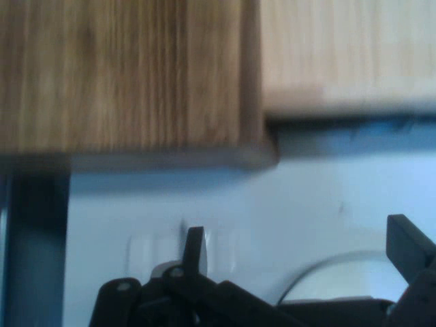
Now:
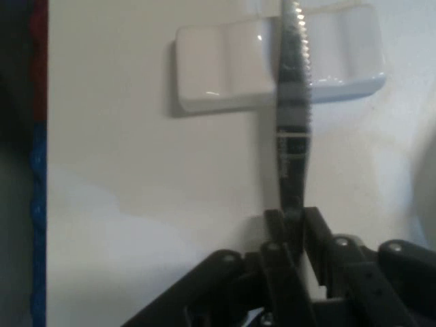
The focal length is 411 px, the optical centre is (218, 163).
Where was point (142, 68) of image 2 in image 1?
[114, 254]
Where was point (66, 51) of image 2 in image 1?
[75, 242]
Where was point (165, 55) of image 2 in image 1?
[126, 247]
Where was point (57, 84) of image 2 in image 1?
[70, 260]
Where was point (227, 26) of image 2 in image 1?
[154, 240]
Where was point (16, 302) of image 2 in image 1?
out of view
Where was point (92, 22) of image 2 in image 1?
[90, 226]
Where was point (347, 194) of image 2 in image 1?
out of view
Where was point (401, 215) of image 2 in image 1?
out of view
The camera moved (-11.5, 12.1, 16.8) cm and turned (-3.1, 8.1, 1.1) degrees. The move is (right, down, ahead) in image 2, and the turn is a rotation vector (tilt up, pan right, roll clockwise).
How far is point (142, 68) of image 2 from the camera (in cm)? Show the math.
Match in image 1: (114, 254)
Lens distortion: small
Corrected for the turn = (114, 254) rotated by (3.1, -8.1, -1.1) degrees = (53, 237)
Shift in y = 237 - 68 = 169 px
Pixels from centre = 237 - 163 = 74 px
Depth = (focal length * move down - pixels from centre * move ahead) / shift = (411 * 12.1 - 74 * 16.8) / 169 = (4973.1 - 1243.2) / 169 = 3729.9 / 169 = 22.1 cm
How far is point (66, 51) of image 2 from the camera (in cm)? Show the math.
Match in image 1: (75, 242)
Lens distortion: small
Corrected for the turn = (75, 242) rotated by (3.1, -8.1, -1.1) degrees = (9, 227)
Shift in y = 227 - 51 = 176 px
Pixels from centre = 227 - 163 = 64 px
Depth = (focal length * move down - pixels from centre * move ahead) / shift = (411 * 12.1 - 64 * 16.8) / 176 = (4973.1 - 1075.2) / 176 = 3897.9 / 176 = 22.1 cm
